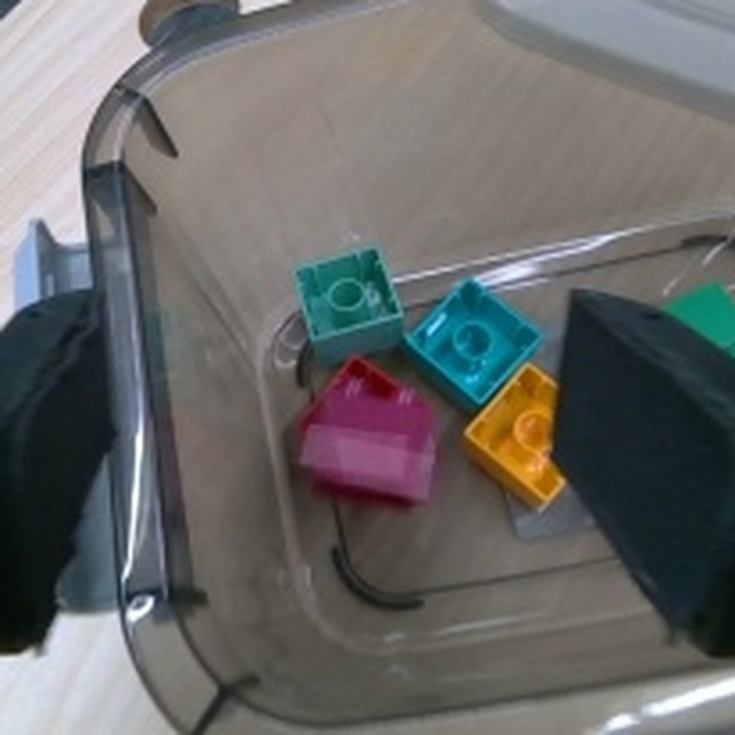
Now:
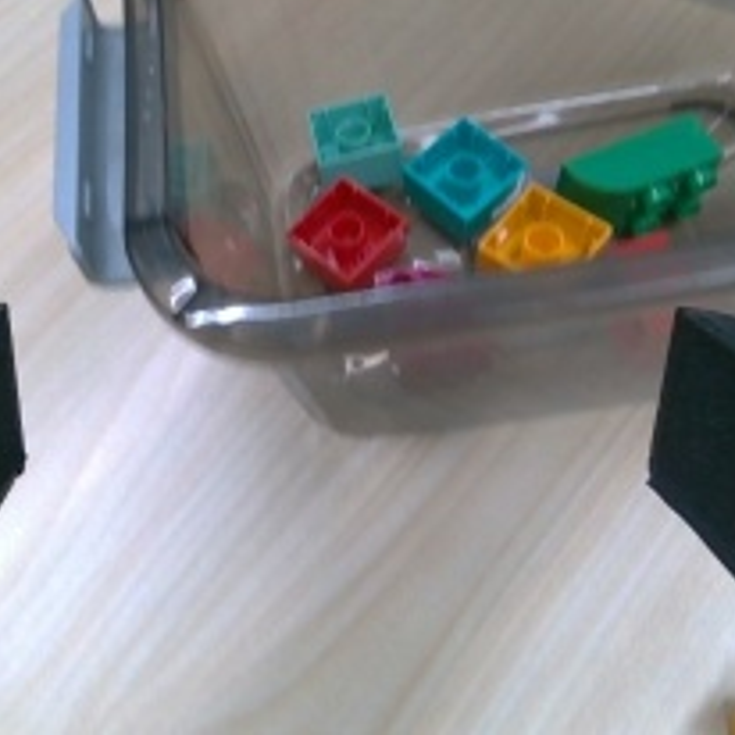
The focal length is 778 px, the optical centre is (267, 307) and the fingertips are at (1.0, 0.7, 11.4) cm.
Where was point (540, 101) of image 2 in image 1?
[542, 240]
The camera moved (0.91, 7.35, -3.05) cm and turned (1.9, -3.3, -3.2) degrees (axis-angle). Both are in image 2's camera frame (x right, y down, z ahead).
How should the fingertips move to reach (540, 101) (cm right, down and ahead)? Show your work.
Same point in image 1: (542, 240)
Lens distortion: small
Corrected for the turn = (542, 240) rotated by (-1.9, 3.3, 3.2) degrees = (596, 282)
Parallax in y = 282 − 101 = 181 px
Pixels from centre = 282 − 307 = -25 px
Depth = (focal length × move down − pixels from centre × move ahead) / parallax = (778 × 7.35 − (-25) × (-3.05)) / 181 = (5718.3 − 76.25) / 181 = 5642.05 / 181 = 31.2 cm
Right of the camera = (x − centre x) × depth / focal length = (540 − 267) × 31.2 / 778 = 10.9 cm
Down from the camera = (y − centre y) × depth / focal length = (101 − 307) × 31.2 / 778 = -8.3 cm
Offset = (right, down, depth) − fingertips = (10.9, -8.3, 31.2) − (1.0, 0.7, 11.4) = (9.9, -9.0, 19.8) cm
Is that point where the fingertips would close? no
